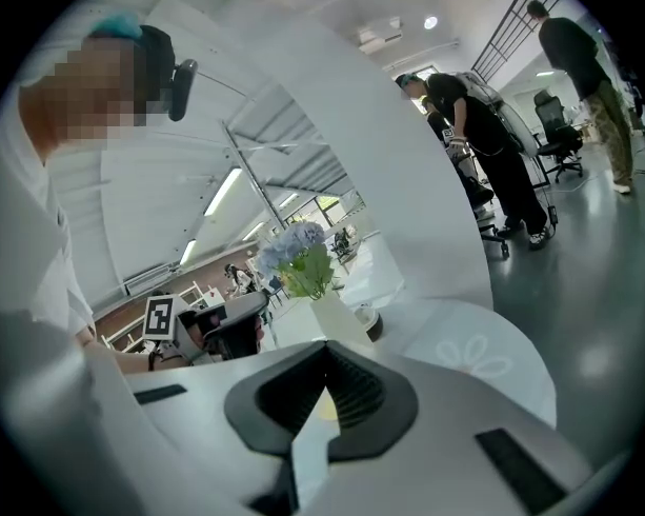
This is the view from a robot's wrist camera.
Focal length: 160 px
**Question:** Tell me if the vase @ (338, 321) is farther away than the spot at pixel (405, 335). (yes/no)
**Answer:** no

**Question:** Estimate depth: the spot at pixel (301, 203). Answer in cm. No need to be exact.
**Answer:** 379cm

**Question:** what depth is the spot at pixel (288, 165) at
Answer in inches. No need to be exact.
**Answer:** 31in

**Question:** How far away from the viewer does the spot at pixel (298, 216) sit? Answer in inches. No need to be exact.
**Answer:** 149in

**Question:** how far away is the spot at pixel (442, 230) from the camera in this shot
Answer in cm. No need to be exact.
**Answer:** 34cm

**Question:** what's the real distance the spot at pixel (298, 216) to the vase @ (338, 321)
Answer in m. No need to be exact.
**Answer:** 3.74m

